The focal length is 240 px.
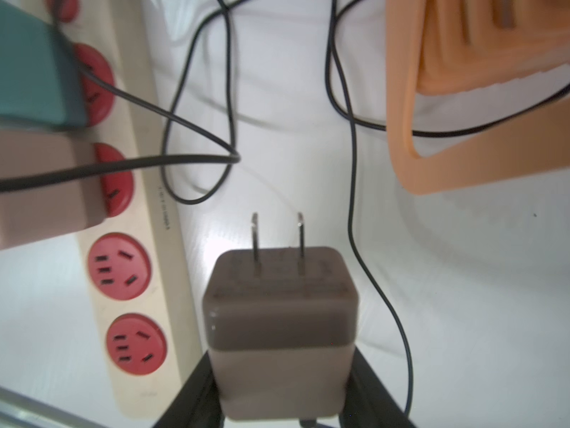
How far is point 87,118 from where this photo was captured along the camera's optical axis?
11.7 cm

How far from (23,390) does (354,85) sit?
322mm

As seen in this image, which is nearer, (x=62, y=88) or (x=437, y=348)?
(x=62, y=88)

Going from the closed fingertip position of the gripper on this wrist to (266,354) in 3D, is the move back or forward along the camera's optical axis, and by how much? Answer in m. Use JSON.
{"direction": "back", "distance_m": 0.031}

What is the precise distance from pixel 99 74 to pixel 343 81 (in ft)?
0.424

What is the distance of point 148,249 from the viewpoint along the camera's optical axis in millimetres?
132

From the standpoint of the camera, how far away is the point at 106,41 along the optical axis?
0.376 ft

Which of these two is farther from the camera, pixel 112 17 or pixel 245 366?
pixel 112 17

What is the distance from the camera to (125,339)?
0.139m

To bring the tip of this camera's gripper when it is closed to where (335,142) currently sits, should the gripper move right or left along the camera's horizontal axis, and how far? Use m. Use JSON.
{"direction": "right", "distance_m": 0.032}

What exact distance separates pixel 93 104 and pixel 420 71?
151mm

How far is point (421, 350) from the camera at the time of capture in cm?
16.8

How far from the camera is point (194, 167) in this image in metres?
0.152

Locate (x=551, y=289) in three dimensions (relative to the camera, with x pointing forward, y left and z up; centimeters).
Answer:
(15.8, -17.1, -4.5)

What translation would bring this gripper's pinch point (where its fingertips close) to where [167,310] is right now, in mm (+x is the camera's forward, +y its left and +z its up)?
(41, 66, -3)

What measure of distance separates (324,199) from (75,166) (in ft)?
0.427

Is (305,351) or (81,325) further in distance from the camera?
(81,325)

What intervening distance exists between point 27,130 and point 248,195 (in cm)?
10.2

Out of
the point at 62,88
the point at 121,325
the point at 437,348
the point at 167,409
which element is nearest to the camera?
the point at 167,409

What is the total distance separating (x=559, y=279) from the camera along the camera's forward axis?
15.7cm

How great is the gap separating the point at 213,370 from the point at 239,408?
15 mm

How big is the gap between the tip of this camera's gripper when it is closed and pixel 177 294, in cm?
8.5

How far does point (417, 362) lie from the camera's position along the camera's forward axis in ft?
0.556

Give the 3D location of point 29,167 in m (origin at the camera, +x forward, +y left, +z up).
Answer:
(0.089, 0.098, 0.017)

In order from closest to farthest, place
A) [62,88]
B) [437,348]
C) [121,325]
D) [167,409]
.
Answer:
[167,409]
[62,88]
[121,325]
[437,348]

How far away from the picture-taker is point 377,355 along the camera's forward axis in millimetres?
170

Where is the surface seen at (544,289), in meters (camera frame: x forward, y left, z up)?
(0.158, -0.166, -0.045)
